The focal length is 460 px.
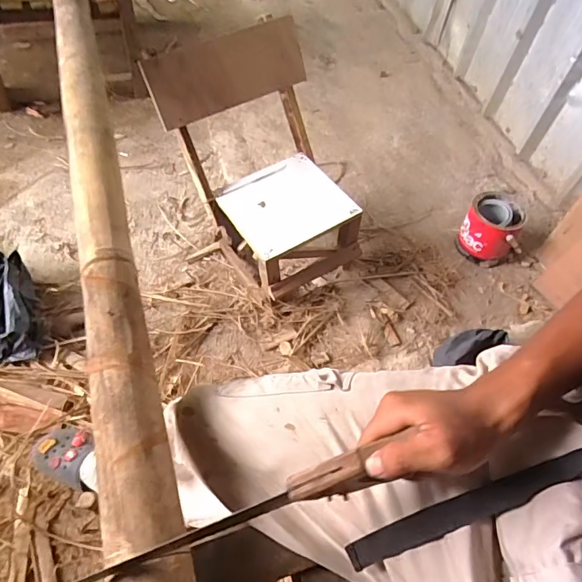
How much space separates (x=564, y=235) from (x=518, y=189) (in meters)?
0.348

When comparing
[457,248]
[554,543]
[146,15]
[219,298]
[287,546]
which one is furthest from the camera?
[146,15]

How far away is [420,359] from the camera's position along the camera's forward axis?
1154mm

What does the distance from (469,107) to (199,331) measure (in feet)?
4.533

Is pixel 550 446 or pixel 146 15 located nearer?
pixel 550 446

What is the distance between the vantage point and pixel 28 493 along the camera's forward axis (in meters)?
0.901

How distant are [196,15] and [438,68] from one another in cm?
111.7

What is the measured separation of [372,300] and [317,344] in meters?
0.213

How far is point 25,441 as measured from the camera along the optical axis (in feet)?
3.154

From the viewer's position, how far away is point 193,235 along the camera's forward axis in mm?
1366

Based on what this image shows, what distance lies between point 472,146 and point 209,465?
156.6cm

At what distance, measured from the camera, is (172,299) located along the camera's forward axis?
48.19 inches

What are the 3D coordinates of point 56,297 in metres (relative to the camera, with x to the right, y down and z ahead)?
(-0.605, 0.017, 1.194)

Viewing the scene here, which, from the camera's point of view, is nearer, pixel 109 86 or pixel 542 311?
pixel 542 311

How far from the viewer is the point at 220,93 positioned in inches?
42.73

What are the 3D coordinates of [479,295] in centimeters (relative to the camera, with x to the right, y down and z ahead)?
(53.4, 1.2, 131.0)

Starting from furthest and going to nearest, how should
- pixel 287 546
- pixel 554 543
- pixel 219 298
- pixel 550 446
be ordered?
pixel 219 298 > pixel 287 546 > pixel 550 446 > pixel 554 543

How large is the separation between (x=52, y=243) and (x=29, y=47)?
1006 millimetres

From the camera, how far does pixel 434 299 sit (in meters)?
1.278

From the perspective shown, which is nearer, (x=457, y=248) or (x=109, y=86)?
(x=457, y=248)

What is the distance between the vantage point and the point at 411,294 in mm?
1271

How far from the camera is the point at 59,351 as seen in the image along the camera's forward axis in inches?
43.55

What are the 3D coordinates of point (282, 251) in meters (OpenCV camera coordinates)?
(-0.020, -0.094, 1.094)
